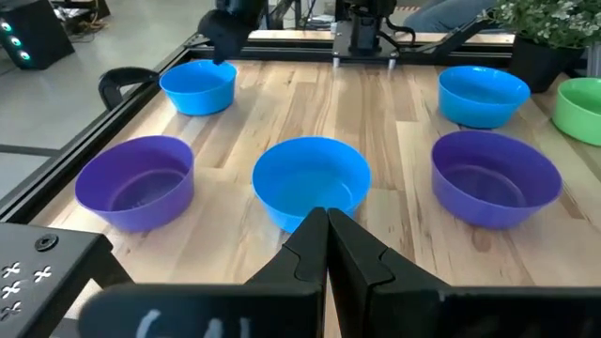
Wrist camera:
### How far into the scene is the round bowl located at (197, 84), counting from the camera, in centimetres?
It's roughly 52.3 cm from the lens.

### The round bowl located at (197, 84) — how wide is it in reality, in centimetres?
Looks like 11.0 cm.

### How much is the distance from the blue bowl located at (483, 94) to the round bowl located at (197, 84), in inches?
Estimated: 18.6 in.

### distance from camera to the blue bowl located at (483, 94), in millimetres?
480 mm, roughly.

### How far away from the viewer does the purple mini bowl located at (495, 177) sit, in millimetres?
Roughly 357 mm.

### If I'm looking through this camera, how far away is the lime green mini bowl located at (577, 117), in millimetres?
I'd say 391 mm.

